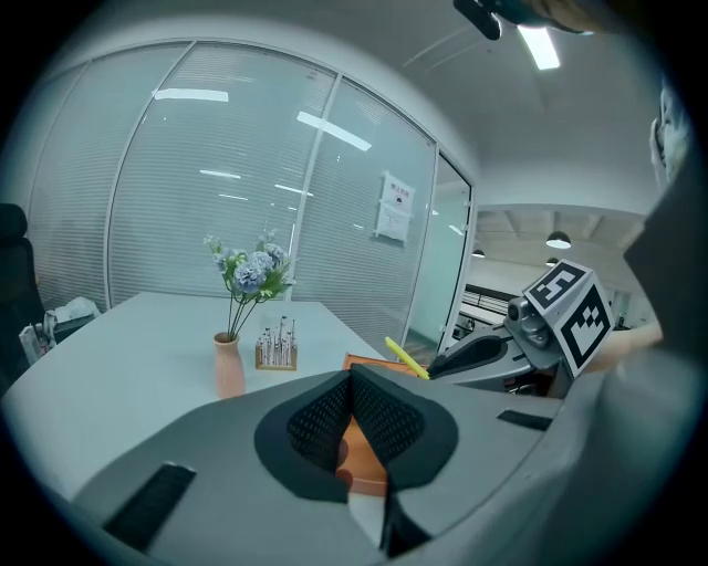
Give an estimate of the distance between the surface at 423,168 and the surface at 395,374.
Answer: 174.4 centimeters
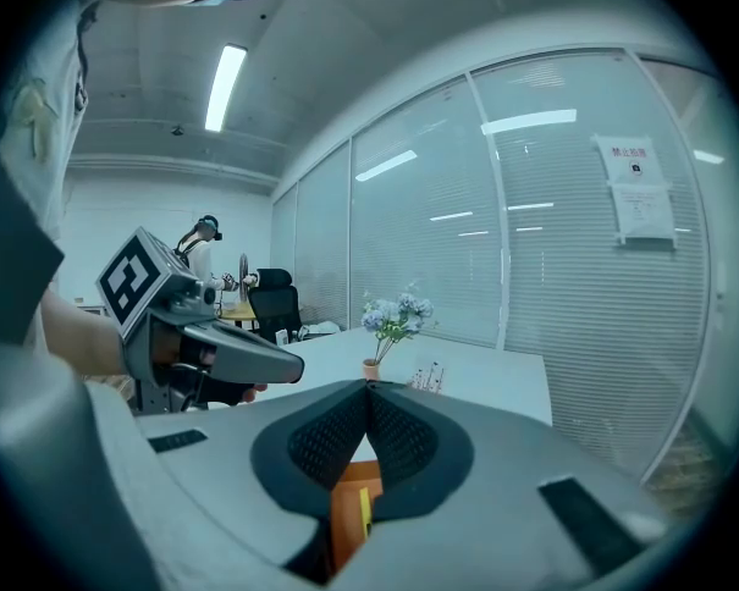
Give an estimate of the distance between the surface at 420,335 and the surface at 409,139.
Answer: 129.6 centimeters
